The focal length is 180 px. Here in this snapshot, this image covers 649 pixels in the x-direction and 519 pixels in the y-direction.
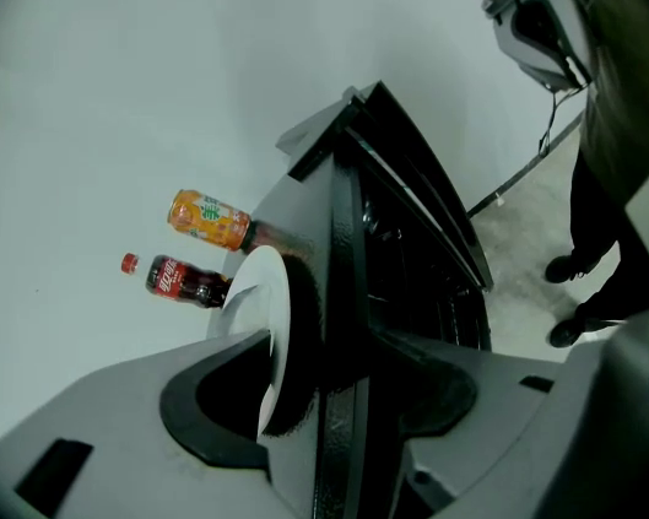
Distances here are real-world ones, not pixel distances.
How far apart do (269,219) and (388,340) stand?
14.1 cm

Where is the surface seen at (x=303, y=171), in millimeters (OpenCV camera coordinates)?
(-17, -75, 145)

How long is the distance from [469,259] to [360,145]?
0.466m

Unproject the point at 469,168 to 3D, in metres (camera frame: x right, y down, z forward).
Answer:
(0.641, -0.385, 0.641)

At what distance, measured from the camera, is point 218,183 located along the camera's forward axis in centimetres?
49.7

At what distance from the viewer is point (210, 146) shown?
428mm

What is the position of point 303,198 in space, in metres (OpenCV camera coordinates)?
(-0.015, -0.046, 0.132)

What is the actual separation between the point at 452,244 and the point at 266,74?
0.606m

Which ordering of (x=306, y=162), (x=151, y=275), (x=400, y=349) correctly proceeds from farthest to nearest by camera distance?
1. (x=151, y=275)
2. (x=306, y=162)
3. (x=400, y=349)

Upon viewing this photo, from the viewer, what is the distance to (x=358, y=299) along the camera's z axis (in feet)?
0.332

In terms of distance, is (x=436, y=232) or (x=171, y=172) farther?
(x=171, y=172)

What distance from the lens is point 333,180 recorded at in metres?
0.116

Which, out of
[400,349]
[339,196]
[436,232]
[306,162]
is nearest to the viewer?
[400,349]

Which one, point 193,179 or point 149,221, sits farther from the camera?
point 193,179

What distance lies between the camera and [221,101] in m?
0.346

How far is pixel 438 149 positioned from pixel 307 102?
1.644ft

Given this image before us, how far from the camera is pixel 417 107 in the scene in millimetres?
438

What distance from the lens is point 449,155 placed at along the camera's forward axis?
0.585 metres

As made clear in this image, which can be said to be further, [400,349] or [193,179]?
[193,179]

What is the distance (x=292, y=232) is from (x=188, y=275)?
0.206 m

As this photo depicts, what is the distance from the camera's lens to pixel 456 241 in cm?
35.7

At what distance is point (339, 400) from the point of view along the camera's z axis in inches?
3.04

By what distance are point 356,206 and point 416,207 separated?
0.596ft
